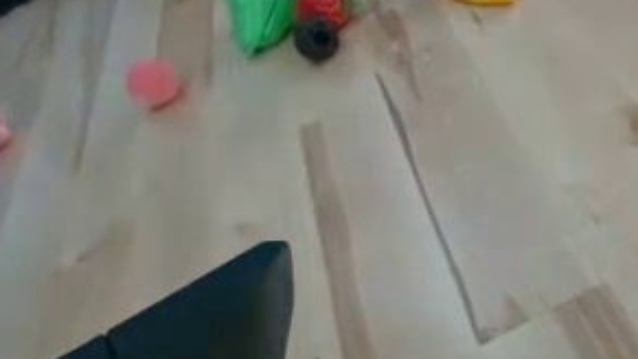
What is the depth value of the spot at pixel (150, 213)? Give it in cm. 36.5 cm
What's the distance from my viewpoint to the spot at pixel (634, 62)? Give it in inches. 10.4 in
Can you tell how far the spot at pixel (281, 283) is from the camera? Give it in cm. 9.7 cm
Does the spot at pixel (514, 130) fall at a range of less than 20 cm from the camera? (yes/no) no
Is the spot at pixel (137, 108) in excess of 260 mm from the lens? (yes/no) yes
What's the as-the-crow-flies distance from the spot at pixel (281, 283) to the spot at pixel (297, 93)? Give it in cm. 28.3 cm
